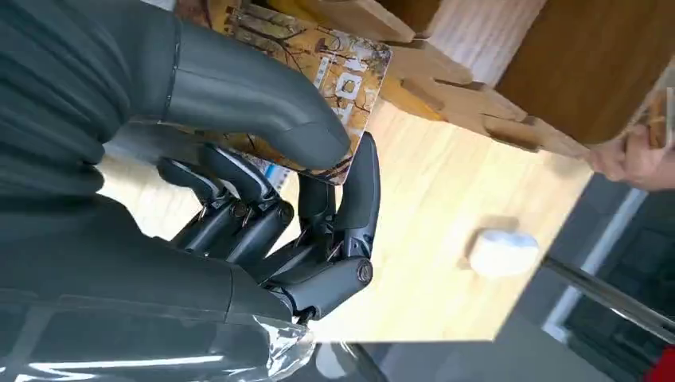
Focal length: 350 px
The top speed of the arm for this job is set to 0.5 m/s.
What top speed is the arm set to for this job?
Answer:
0.5 m/s
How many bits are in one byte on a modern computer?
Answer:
Eight bits
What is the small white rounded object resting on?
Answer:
On the light wooden tabletop
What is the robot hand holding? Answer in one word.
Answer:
Card
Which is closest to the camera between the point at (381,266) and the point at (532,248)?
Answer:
the point at (381,266)
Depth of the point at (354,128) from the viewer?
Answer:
about 4.9 inches
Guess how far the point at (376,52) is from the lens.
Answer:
about 4.9 inches
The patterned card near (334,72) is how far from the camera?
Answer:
about 4.9 inches
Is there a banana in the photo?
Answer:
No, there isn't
